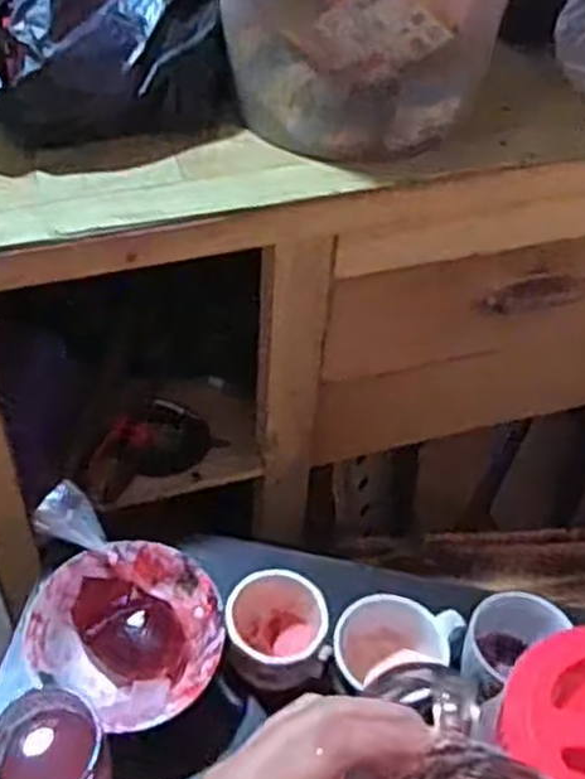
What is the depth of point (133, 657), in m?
0.70
